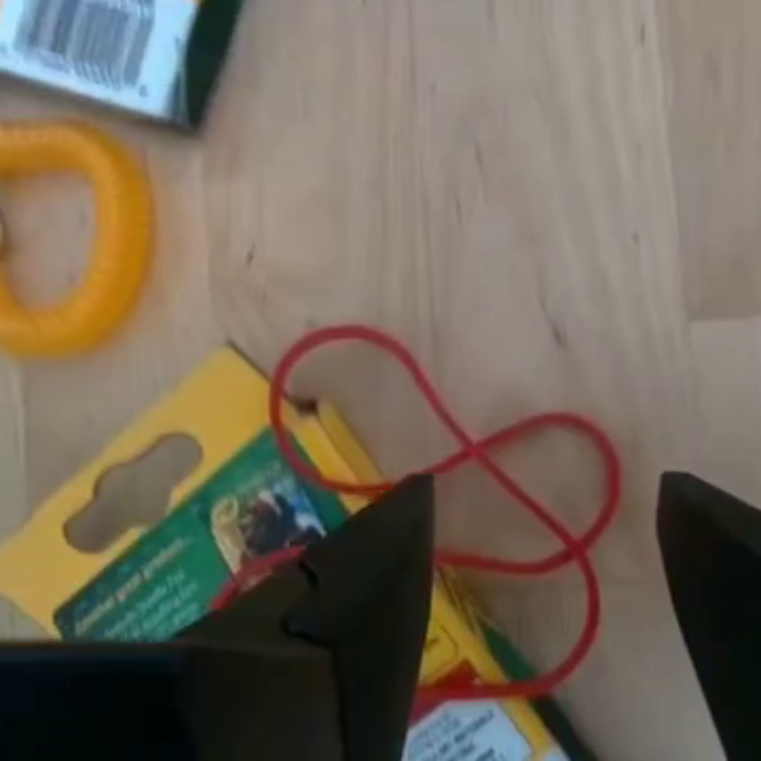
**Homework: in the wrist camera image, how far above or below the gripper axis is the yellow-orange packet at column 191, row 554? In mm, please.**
20 millimeters down

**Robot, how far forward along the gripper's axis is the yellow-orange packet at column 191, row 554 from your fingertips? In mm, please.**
14 millimeters

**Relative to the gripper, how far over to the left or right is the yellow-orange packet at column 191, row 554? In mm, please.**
65 millimeters to the left

